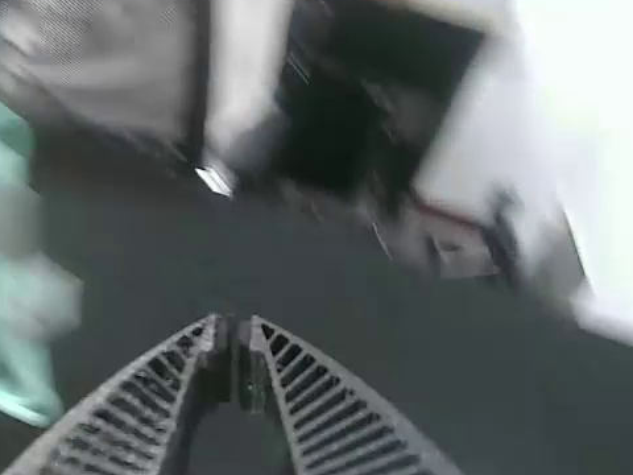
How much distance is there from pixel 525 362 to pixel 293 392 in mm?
348

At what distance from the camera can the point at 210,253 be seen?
423 millimetres

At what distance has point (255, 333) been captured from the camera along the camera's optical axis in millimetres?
123

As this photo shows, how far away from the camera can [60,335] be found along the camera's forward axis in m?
0.347

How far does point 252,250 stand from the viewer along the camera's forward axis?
17.17 inches

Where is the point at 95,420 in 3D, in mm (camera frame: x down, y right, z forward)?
(28, -34, 91)

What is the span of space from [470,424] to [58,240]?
0.292 m

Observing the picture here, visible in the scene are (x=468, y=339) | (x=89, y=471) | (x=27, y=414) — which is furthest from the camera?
(x=468, y=339)

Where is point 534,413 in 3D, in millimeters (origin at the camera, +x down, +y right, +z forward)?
(110, 135, 388)

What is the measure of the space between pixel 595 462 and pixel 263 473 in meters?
0.201

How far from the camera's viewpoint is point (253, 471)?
1.038 feet

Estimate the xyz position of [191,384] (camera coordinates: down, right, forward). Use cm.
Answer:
(2.5, -2.2, 10.3)

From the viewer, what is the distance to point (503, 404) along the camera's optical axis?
388mm

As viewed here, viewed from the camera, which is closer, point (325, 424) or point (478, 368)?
point (325, 424)

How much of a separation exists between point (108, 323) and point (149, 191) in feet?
0.428

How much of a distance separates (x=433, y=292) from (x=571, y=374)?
103 mm

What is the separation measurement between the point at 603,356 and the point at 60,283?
37.3cm

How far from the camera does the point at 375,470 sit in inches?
3.46

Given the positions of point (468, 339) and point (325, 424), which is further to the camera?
point (468, 339)

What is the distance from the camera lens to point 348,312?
413mm

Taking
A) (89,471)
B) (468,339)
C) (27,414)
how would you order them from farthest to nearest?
(468,339) > (27,414) > (89,471)

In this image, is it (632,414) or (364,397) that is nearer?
(364,397)

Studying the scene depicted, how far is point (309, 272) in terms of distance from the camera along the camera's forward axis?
17.02 inches
